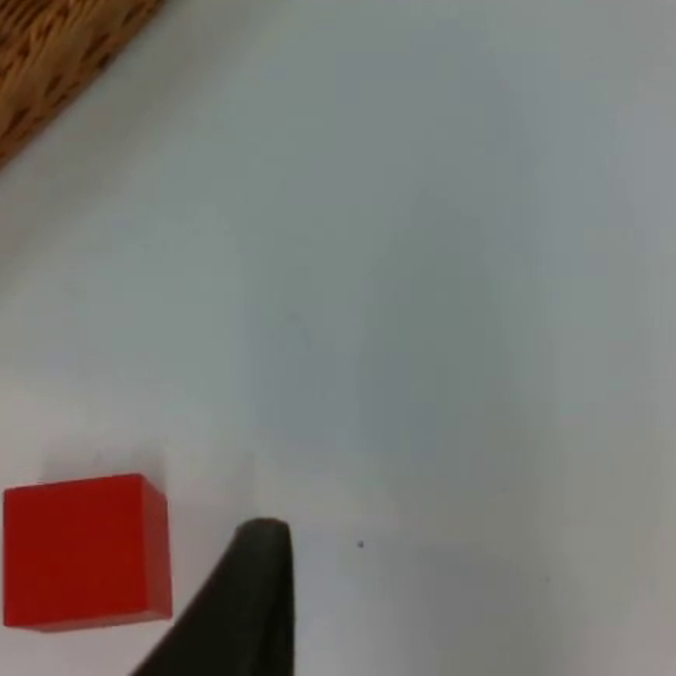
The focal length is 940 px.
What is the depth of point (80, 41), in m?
0.413
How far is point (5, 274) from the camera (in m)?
0.421
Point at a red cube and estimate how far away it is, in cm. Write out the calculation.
Location: (84, 540)
Endpoints: (4, 556), (168, 549)
Apparent size = sqrt((168 - 4)^2 + (556 - 549)^2) = 164 px
True size ≈ 6.0 cm
Distance = focal length * true size / apparent size = 940 * 6.0 / 164 = 34.4 cm
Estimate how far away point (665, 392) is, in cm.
39.1
